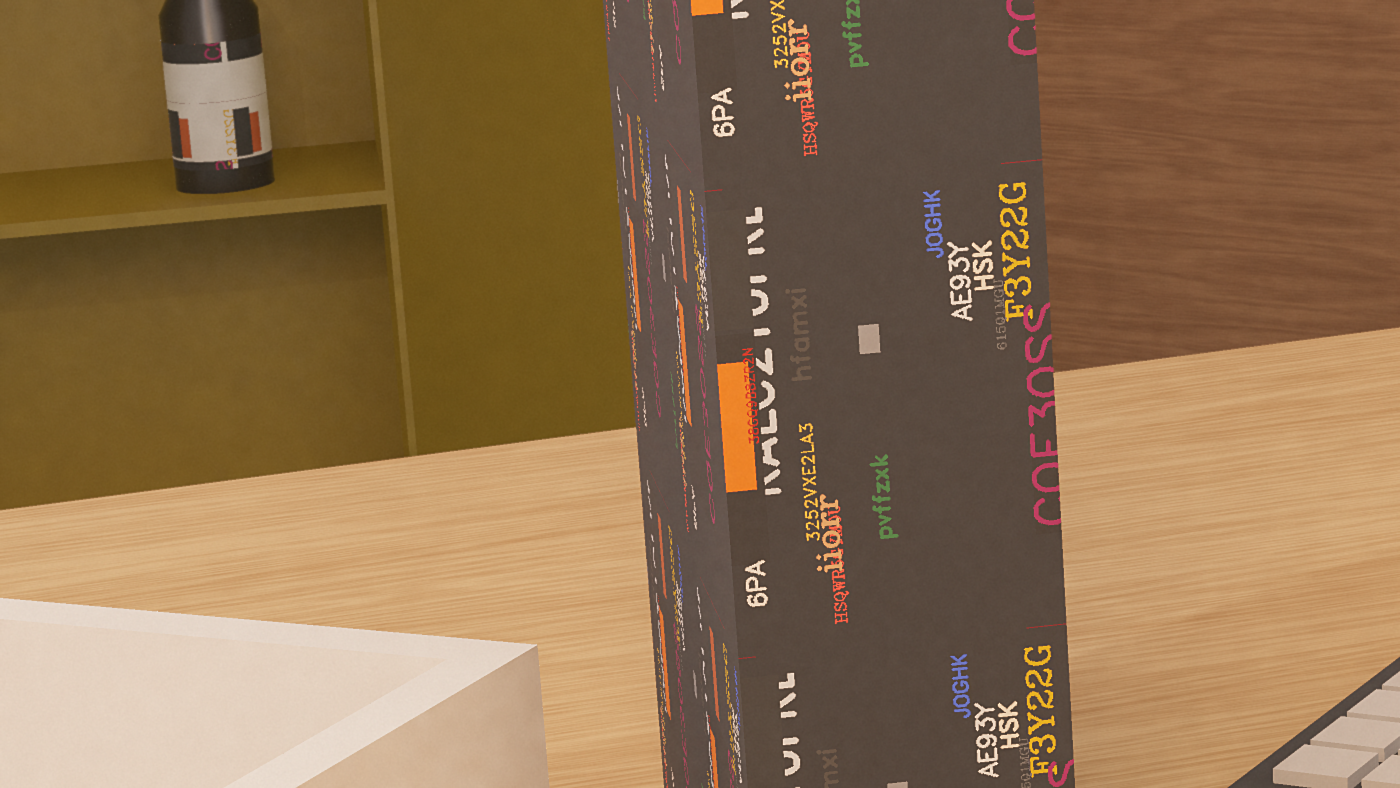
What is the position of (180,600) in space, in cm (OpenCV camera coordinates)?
(-13.4, 5.3, 105.2)

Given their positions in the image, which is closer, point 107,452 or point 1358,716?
point 1358,716

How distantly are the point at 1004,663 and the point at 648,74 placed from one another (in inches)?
5.22

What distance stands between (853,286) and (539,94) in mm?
1621

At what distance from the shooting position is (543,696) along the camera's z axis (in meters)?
0.950

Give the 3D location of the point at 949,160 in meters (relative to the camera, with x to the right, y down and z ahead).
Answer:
(0.042, -0.040, 0.688)

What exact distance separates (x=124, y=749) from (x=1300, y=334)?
265.7 cm

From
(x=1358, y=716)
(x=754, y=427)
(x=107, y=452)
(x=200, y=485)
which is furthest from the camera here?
(x=107, y=452)

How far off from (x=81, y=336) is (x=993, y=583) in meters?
2.030

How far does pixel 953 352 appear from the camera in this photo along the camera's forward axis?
69.6cm

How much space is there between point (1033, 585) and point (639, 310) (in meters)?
0.143

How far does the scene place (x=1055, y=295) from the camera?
3499 millimetres

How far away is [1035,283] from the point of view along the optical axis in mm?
695

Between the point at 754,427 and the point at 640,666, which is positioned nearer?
the point at 754,427

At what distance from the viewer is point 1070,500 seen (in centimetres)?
108.4

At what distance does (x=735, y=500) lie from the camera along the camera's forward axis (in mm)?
697

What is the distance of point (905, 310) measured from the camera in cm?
69.3

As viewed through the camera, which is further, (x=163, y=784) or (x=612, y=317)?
(x=612, y=317)

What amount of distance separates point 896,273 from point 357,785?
126 millimetres

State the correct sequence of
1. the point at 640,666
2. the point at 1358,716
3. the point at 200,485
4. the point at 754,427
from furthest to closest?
1. the point at 200,485
2. the point at 640,666
3. the point at 1358,716
4. the point at 754,427

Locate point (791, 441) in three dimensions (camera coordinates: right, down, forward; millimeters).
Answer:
(16, 8, 696)

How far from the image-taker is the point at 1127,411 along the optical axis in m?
1.174

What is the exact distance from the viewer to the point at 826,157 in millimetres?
685
